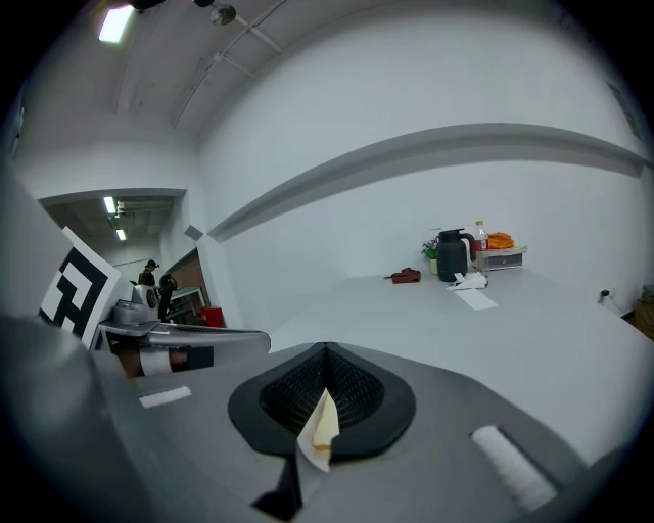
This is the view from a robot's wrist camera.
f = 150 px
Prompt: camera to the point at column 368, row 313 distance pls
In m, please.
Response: 0.471 metres

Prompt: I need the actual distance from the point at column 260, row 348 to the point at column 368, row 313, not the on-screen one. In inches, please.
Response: 16.0 inches

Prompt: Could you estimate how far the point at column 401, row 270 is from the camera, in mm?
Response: 845 millimetres

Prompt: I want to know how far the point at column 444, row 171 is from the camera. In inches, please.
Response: 25.6 inches

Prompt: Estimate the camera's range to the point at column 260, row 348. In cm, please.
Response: 12.2 centimetres

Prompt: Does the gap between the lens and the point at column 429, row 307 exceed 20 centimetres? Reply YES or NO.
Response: YES

